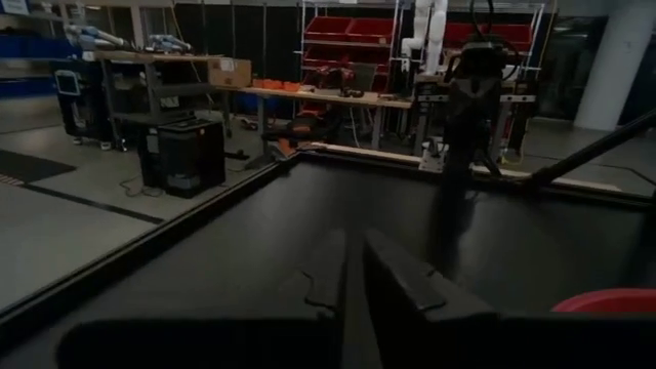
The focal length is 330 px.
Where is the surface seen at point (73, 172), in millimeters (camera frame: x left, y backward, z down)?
(2243, -2864, -133)

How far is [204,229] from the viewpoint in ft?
1.62

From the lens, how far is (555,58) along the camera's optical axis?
452.0cm

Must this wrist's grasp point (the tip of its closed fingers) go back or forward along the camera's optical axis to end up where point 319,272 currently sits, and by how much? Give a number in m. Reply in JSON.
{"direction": "back", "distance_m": 0.036}

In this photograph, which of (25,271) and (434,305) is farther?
(25,271)

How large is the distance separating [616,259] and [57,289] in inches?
27.30

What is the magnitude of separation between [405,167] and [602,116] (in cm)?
512.2

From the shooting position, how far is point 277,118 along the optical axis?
4025 millimetres

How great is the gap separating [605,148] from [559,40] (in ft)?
16.21

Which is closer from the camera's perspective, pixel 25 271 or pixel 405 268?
pixel 405 268

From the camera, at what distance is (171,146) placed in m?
2.51

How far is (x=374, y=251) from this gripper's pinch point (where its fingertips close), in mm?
23

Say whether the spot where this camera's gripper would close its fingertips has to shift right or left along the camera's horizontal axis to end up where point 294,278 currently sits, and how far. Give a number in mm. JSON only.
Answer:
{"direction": "left", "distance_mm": 18}

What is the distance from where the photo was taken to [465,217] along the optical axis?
56.8cm

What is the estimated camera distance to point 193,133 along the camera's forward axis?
2501 millimetres

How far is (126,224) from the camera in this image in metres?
2.11

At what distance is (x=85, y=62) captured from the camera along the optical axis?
3363 millimetres

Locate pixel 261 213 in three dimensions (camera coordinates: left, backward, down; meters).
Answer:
(0.113, -0.549, 0.043)

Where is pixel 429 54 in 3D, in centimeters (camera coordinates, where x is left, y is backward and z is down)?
(-80.1, -265.7, -107.0)

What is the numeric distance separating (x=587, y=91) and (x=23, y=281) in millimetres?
5976

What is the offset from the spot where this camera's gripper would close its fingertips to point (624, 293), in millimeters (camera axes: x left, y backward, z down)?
(-184, -107, 51)

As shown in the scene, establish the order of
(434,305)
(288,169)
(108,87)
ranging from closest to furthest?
(434,305) < (288,169) < (108,87)

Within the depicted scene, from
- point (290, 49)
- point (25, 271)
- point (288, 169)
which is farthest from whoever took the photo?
point (290, 49)

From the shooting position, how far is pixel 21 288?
1.52 meters

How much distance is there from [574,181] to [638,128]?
0.15 m

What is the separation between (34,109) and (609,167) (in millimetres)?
7383
